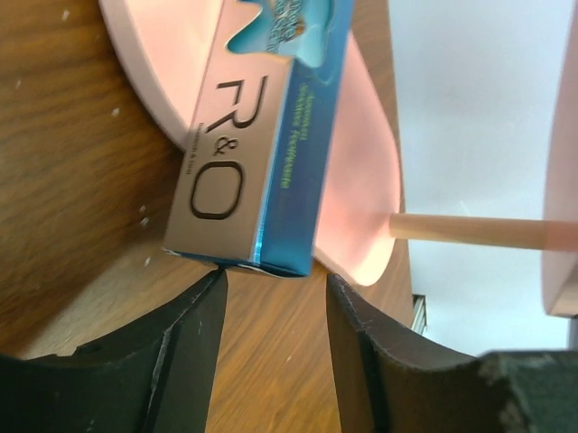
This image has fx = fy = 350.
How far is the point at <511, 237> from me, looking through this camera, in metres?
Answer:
Measured from the camera, the point at <511, 237> is 0.348 m away.
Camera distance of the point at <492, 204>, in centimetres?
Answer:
The camera is separated from the point at <492, 204> by 56.8 cm.
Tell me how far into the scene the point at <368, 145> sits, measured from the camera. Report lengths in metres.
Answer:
The distance from the camera to the point at <368, 145> is 0.337 m.
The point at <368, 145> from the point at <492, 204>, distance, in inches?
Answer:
The Euclidean distance from the point at <368, 145> to the point at <492, 204> measures 13.6 in.
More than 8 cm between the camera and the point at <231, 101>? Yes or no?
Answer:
Yes
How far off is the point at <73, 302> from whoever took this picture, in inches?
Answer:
From the lens, the point at <73, 302> is about 5.6 in away.
